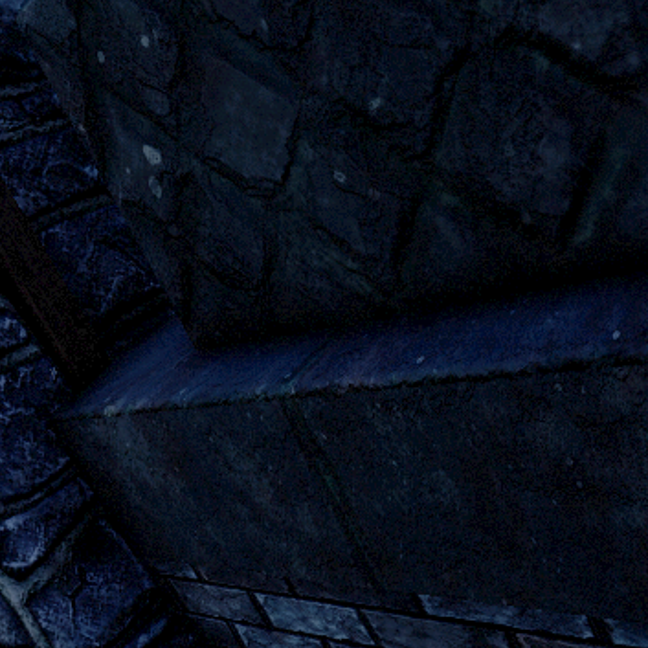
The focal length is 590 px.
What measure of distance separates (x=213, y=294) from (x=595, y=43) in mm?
1085

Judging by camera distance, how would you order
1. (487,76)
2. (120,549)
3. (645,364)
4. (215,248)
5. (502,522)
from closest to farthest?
(645,364), (487,76), (502,522), (215,248), (120,549)

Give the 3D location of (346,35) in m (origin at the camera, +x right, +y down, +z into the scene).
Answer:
(0.04, -0.53, 1.05)

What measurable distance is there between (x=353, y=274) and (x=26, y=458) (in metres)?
1.10

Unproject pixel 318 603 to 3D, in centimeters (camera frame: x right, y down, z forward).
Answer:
(0, 70, 155)

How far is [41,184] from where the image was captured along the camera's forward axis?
6.87 feet

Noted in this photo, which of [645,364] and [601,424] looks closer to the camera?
[645,364]

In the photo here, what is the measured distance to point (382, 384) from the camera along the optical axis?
3.45 ft

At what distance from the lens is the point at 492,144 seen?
1.00 metres

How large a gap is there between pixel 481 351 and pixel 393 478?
0.33 meters

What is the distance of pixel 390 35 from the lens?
100 cm

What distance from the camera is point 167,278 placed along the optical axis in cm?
165

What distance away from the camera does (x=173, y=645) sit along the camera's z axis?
2005mm

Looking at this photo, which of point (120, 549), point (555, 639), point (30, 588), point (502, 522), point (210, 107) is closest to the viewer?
point (502, 522)

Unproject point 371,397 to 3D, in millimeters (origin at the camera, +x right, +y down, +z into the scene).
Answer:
(92, 130, 1073)

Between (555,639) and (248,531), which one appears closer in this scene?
(555,639)

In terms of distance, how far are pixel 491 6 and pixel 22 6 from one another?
118 centimetres

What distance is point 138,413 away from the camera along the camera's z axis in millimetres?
1523

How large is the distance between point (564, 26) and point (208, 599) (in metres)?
1.78

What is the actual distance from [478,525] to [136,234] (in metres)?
1.14

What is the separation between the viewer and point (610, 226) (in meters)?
0.97

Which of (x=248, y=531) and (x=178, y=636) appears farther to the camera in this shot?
(x=178, y=636)

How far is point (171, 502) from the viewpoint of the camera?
166 cm
